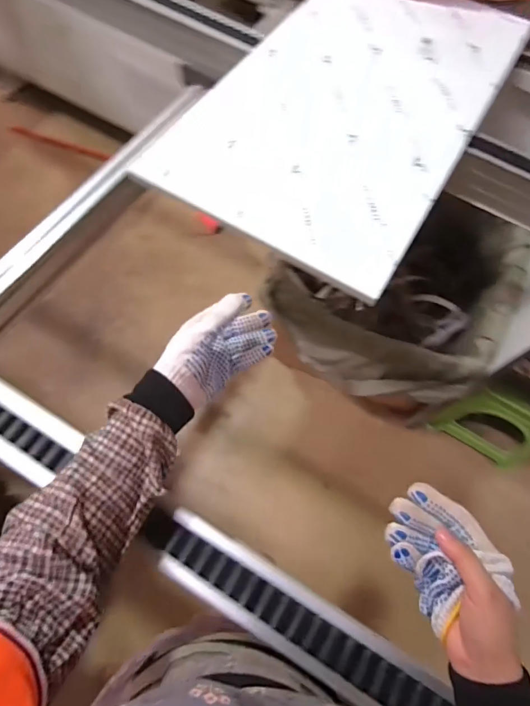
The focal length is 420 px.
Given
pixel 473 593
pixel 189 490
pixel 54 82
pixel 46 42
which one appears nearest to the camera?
pixel 473 593

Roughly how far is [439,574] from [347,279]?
0.344m

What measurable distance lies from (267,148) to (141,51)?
1.269m

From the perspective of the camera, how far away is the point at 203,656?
1.457 feet

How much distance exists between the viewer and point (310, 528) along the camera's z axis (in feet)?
4.427

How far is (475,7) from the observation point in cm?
76.4

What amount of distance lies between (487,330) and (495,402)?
0.311m

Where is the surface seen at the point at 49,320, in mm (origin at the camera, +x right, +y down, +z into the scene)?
(-807, -123, 1607)

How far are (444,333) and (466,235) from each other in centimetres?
27.5

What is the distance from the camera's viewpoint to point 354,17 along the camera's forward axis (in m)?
0.748

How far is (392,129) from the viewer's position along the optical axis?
2.119 feet

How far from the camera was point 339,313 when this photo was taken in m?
1.200

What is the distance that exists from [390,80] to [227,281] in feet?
3.047

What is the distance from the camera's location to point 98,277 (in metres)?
1.662

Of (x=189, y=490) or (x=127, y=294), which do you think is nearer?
(x=189, y=490)

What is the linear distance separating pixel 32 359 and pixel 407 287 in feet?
4.341

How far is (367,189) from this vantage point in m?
0.603

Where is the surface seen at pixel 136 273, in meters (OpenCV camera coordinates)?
(-0.503, -0.317, 1.664)

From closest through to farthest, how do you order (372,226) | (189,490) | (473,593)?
(473,593), (372,226), (189,490)

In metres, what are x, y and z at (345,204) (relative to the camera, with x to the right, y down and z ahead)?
(0.119, -0.217, 0.593)

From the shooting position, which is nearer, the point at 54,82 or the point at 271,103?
the point at 271,103

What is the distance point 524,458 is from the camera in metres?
1.334

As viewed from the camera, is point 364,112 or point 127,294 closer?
point 364,112
